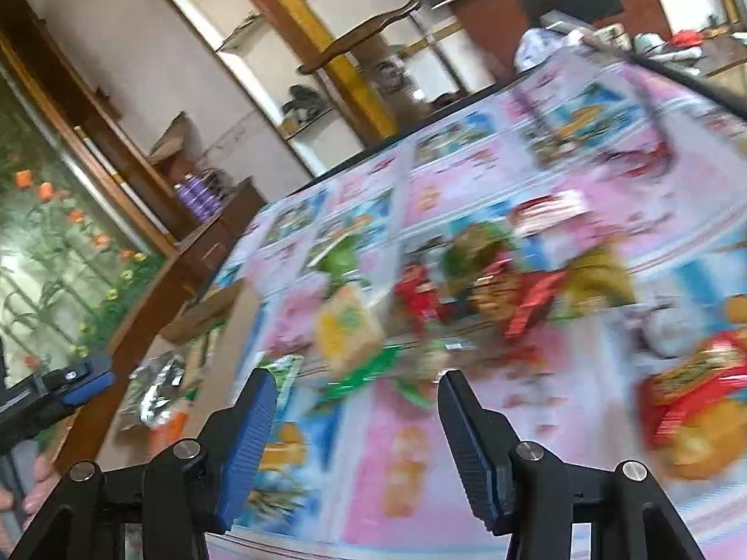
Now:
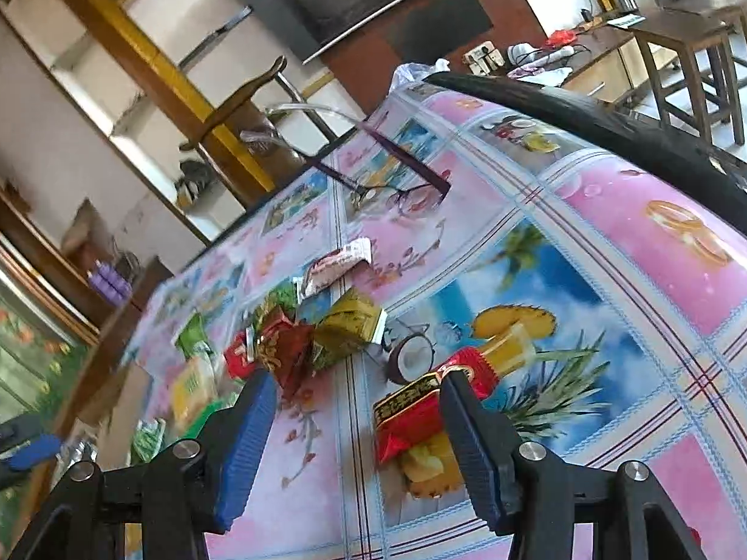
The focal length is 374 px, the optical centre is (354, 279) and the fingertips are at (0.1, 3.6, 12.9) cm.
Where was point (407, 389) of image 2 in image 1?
[691, 363]
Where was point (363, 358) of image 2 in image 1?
[605, 322]
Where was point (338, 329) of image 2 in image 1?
[604, 284]
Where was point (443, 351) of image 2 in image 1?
[697, 329]
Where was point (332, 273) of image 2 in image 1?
[545, 220]
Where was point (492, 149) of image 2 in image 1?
[710, 137]
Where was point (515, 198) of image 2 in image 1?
[746, 192]
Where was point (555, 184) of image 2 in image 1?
out of view
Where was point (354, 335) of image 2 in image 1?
[620, 294]
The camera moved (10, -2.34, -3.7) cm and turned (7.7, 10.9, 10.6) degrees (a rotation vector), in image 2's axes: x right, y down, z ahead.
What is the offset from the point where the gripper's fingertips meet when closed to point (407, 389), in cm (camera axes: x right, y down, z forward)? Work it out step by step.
In image 1: (691, 363)
Lens distortion: too large to triangulate
Estimated depth ≈ 16.2 cm
Right of the camera ≈ 2.4 cm
Down from the camera ≈ 4.9 cm
From the fingertips = (right, down, depth) − fingertips = (2.4, 4.9, 16.2) − (0.1, 3.6, 12.9) = (2.3, 1.3, 3.3) cm
Between the fingers? no
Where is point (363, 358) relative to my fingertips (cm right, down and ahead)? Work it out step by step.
In image 1: (605, 322)
Lens distortion: too large to triangulate
Estimated depth ≈ 22.3 cm
Right of the camera = (x − centre x) × depth ÷ focal length = (363 − 354) × 22.3 ÷ 374 = 0.5 cm
Down from the camera = (y − centre y) × depth ÷ focal length = (358 − 279) × 22.3 ÷ 374 = 4.7 cm
From the fingertips = (right, down, depth) − fingertips = (0.5, 4.7, 22.3) − (0.1, 3.6, 12.9) = (0.4, 1.1, 9.4) cm
Between the fingers? no
